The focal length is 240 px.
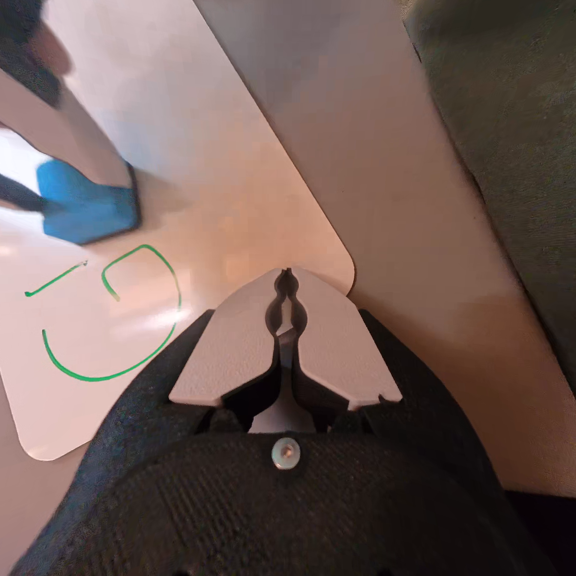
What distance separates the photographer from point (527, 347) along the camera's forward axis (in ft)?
0.43

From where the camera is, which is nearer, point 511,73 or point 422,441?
point 422,441

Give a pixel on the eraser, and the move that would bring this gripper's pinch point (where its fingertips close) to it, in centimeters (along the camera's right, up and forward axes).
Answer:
(87, 205), offset (-11.6, 3.9, -0.4)

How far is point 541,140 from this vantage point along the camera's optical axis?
11.5cm

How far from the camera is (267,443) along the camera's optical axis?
0.05 m

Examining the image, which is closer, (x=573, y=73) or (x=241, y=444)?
(x=241, y=444)

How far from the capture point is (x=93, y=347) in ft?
0.50

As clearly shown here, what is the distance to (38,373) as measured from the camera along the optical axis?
0.15 m

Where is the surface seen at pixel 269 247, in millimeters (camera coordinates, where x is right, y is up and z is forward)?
(-12, 25, 152)

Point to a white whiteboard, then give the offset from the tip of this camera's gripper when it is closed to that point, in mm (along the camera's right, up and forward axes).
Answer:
[193, 174], offset (-64, 68, 19)

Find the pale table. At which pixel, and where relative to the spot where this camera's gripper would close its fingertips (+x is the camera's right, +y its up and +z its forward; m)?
(405, 218), offset (0.072, 0.033, 0.002)

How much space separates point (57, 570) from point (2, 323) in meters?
0.20

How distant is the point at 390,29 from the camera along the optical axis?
164 millimetres

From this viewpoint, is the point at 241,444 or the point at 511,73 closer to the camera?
the point at 241,444

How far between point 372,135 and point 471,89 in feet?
0.18

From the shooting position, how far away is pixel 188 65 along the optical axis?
17.5cm

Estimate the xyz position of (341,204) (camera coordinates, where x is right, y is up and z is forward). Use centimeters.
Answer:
(3.3, 5.2, 15.2)

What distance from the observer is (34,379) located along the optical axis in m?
0.15

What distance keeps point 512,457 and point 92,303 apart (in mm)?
256

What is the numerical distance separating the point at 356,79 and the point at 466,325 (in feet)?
0.56
